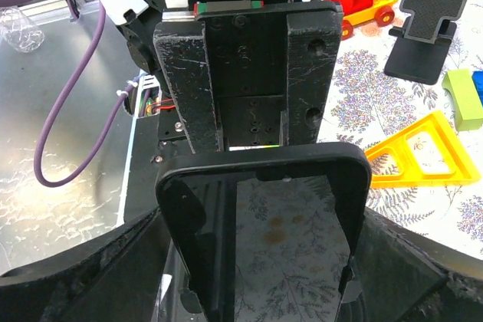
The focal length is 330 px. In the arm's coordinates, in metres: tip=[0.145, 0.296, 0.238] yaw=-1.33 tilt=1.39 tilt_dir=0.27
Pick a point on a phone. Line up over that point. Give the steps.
Phone: at (263, 207)
Spot straight below the gripper: (259, 210)
Gap right in the image ≈ 0.008 m
Gap up in the image ≈ -0.010 m
Image right, in the arm's axes = (cos(yaw), sin(yaw)) = (cos(-1.33), sin(-1.33)) = (0.238, -0.971)
Image up, in the arm's axes = (-sin(yaw), cos(yaw)) = (0.971, 0.238)
Move = gap right * image right + gap up * image up = 0.008 * (0.238, -0.971) + (-0.010) * (0.971, 0.238) = (-0.008, -0.010) m
Goal = tip + move = (0.145, 0.296) + (-0.008, -0.010) = (0.137, 0.286) m
Length of the move = sqrt((-0.008)^2 + (-0.010)^2) = 0.013 m
Lined up before the move (within 0.02 m)? 0.013 < 0.02, so yes
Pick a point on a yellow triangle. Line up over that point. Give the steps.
Yellow triangle: at (464, 175)
Spot straight below the gripper: (259, 210)
Gap right in the image ≈ 0.185 m
Gap up in the image ≈ 0.114 m
Image right, in the arm's axes = (cos(yaw), sin(yaw)) = (cos(-1.33), sin(-1.33)) = (0.238, -0.971)
Image up, in the arm's axes = (-sin(yaw), cos(yaw)) = (0.971, 0.238)
Move = gap right * image right + gap up * image up = 0.185 * (0.238, -0.971) + 0.114 * (0.971, 0.238) = (0.155, -0.153) m
Goal = tip + move = (0.145, 0.296) + (0.155, -0.153) = (0.300, 0.143) m
Length of the move = sqrt(0.155^2 + (-0.153)^2) = 0.218 m
Lined up before the move (within 0.02 m)? 0.218 >= 0.02, so no
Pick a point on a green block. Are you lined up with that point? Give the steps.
Green block: at (457, 80)
Spot straight below the gripper: (259, 210)
Gap right in the image ≈ 0.204 m
Gap up in the image ≈ 0.232 m
Image right, in the arm's axes = (cos(yaw), sin(yaw)) = (cos(-1.33), sin(-1.33)) = (0.238, -0.971)
Image up, in the arm's axes = (-sin(yaw), cos(yaw)) = (0.971, 0.238)
Move = gap right * image right + gap up * image up = 0.204 * (0.238, -0.971) + 0.232 * (0.971, 0.238) = (0.274, -0.143) m
Goal = tip + move = (0.145, 0.296) + (0.274, -0.143) = (0.419, 0.153) m
Length of the move = sqrt(0.274^2 + (-0.143)^2) = 0.309 m
Lined up (within 0.02 m)? 0.309 >= 0.02, so no
